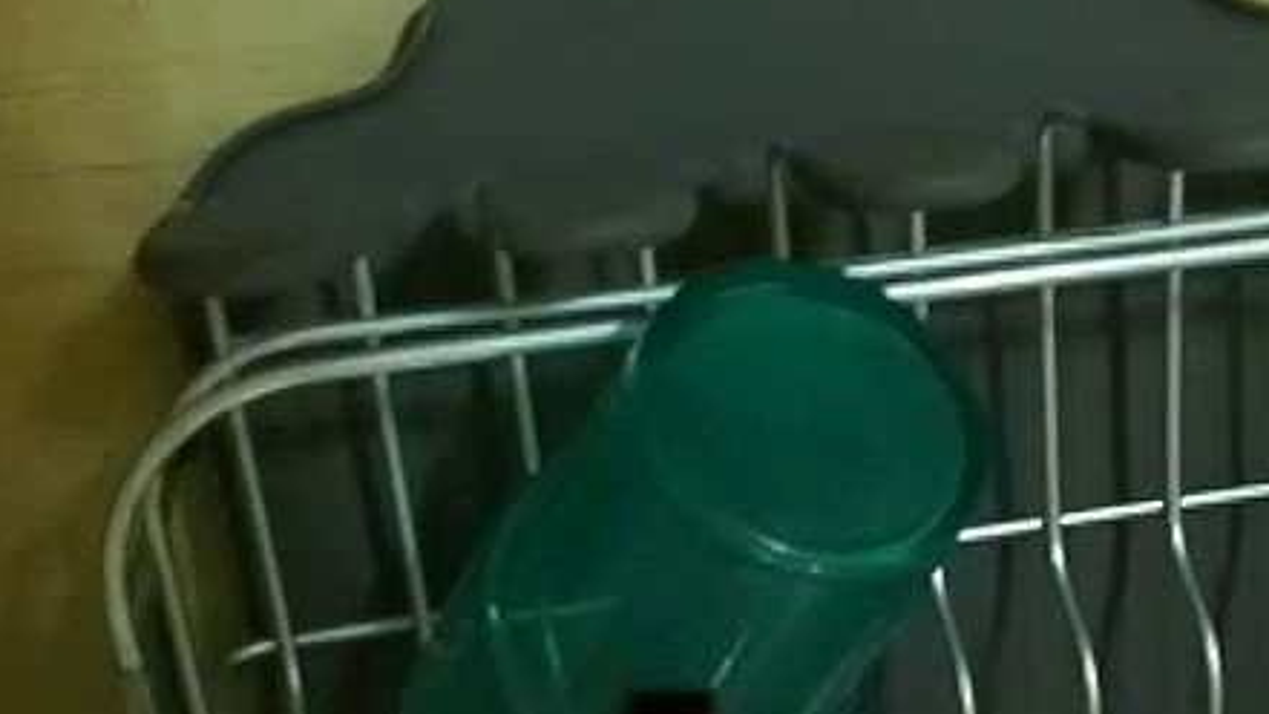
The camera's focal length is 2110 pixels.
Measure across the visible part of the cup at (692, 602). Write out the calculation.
Real size ≈ 7.7 cm
Opposite edges: (517, 493), (859, 706)
Size in the image = sqrt((859 - 517)^2 + (706 - 493)^2) = 403 px
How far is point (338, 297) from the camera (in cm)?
45.9
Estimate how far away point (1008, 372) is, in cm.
51.1
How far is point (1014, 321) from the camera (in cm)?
50.6
